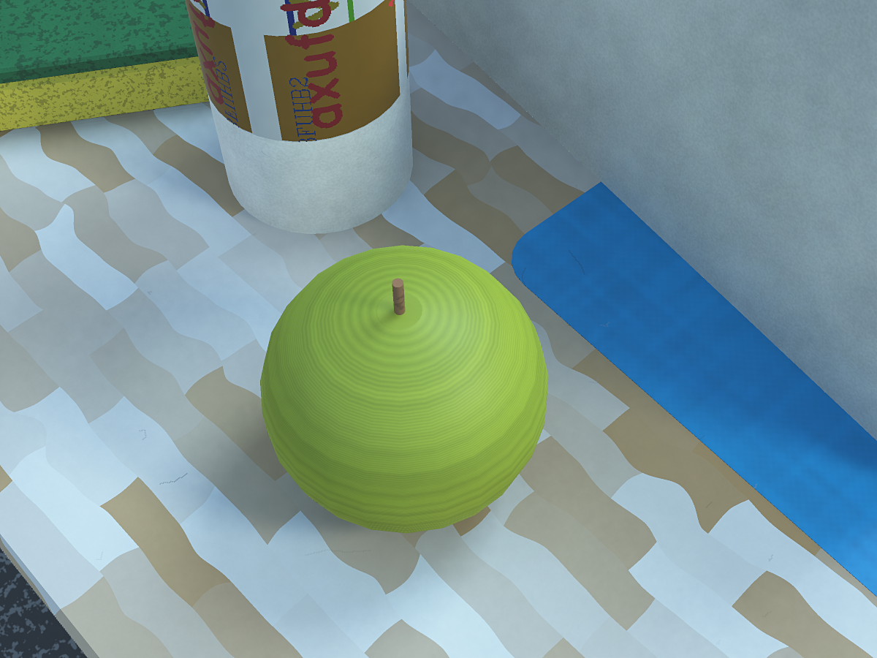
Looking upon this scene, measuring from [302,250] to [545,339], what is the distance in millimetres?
80

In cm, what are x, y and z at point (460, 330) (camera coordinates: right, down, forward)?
(0.5, 0.0, 25.3)

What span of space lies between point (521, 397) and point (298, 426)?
51mm

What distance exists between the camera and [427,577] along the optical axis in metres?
0.287

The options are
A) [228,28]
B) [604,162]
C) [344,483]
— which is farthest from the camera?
[604,162]

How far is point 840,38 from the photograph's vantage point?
0.813ft

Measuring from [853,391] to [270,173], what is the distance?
174 mm

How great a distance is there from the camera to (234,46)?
29.5cm

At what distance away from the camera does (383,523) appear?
264 millimetres

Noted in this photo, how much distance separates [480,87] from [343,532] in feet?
0.554

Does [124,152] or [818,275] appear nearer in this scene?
[818,275]

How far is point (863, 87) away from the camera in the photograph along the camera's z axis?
249 millimetres

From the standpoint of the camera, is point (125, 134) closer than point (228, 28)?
No

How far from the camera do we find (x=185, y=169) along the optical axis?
36.8 cm

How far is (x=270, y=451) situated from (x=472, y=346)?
0.082 metres

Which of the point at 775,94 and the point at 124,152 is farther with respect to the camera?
the point at 124,152

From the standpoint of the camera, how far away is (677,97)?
30.7 cm

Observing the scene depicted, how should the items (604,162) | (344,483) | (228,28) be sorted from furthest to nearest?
(604,162) > (228,28) > (344,483)

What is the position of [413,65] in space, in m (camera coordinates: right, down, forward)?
(-0.009, -0.091, 0.395)

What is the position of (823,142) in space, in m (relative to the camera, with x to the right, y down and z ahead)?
(0.091, -0.044, 0.268)

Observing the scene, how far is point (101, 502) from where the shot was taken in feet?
0.984

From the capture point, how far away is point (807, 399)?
315mm

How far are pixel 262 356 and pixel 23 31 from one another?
140 mm
